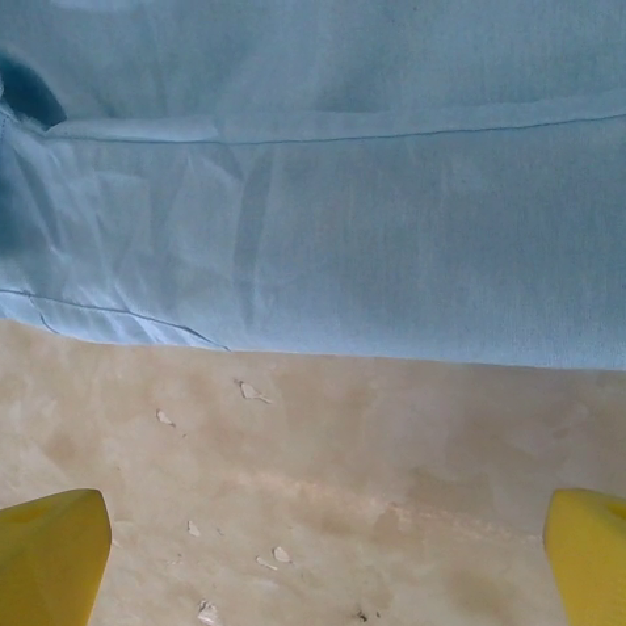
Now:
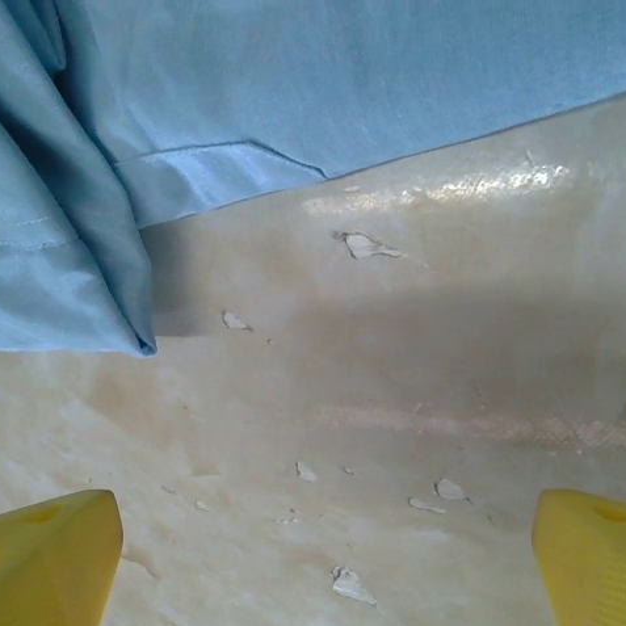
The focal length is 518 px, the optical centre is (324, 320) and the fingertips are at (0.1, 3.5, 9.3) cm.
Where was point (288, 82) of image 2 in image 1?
[210, 308]
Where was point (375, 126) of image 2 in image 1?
[255, 340]
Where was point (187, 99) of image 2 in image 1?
[152, 296]
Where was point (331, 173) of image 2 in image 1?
[233, 350]
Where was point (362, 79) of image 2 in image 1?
[249, 319]
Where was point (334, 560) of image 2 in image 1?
[202, 596]
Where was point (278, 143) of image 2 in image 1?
[203, 333]
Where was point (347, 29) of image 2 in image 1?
[243, 296]
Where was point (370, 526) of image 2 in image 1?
[229, 573]
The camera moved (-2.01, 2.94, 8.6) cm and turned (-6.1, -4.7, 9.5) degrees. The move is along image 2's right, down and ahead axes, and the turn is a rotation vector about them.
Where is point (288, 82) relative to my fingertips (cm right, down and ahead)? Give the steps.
Same point in image 1: (210, 308)
Lens distortion: small
With the camera's turn undone = (210, 308) rotated by (6.1, 4.7, -9.5) degrees = (248, 269)
Disparity in y = 269 - 82 = 187 px
Pixels from centre = 269 - 320 = -51 px
Depth = (focal length * move down - pixels from centre * move ahead) / disparity = (518 * 2.94 - (-51) * 8.6) / 187 = (1522.92 - (-438.6)) / 187 = 1961.52 / 187 = 10.5 cm
Right of the camera = (x - centre x) * depth / focal length = (288 - 324) * 10.5 / 518 = -0.7 cm
Down from the camera = (y - centre y) * depth / focal length = (82 - 320) * 10.5 / 518 = -4.8 cm
From the fingertips = (right, down, depth) - fingertips = (-0.7, -4.8, 10.5) - (0.1, 3.5, 9.3) = (-0.8, -8.3, 1.2) cm
Between the fingers? no
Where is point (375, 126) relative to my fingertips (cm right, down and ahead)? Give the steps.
Same point in image 1: (255, 340)
Lens distortion: small
With the camera's turn undone = (255, 340) rotated by (6.1, 4.7, -9.5) degrees = (297, 293)
Disparity in y = 293 - 126 = 167 px
Pixels from centre = 293 - 320 = -27 px
Depth = (focal length * move down - pixels from centre * move ahead) / disparity = (518 * 2.94 - (-27) * 8.6) / 167 = (1522.92 - (-232.2)) / 167 = 1755.12 / 167 = 10.5 cm
Right of the camera = (x - centre x) * depth / focal length = (375 - 324) * 10.5 / 518 = 1.0 cm
Down from the camera = (y - centre y) * depth / focal length = (126 - 320) * 10.5 / 518 = -3.9 cm
From the fingertips = (right, down, depth) - fingertips = (1.0, -3.9, 10.5) - (0.1, 3.5, 9.3) = (0.9, -7.4, 1.2) cm
Between the fingers? no
